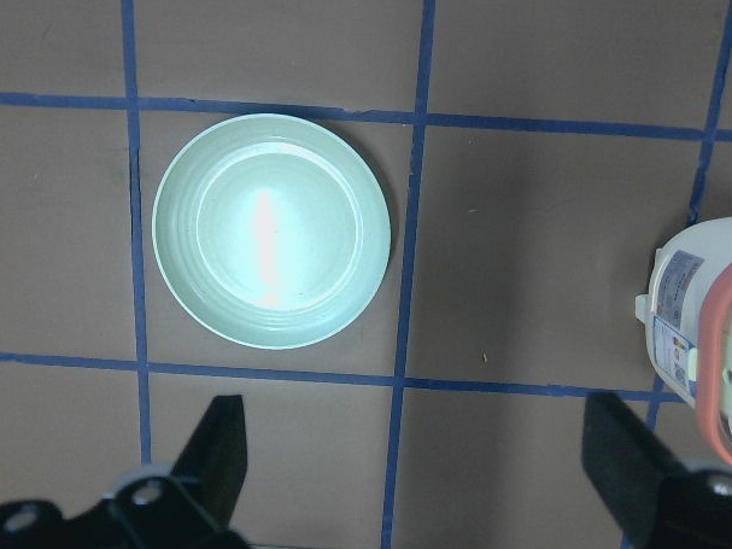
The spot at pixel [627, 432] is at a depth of 12.3 cm.
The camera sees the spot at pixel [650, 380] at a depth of 50.4 cm.
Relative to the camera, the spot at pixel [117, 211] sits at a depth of 48.9 cm.
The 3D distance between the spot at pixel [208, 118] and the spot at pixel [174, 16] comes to 8.6 cm.
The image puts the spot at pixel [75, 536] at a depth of 9.7 cm.
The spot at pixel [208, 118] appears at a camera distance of 47.2 cm.
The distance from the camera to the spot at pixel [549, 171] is 47.4 cm.
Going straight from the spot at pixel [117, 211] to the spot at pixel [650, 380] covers 49.9 cm.
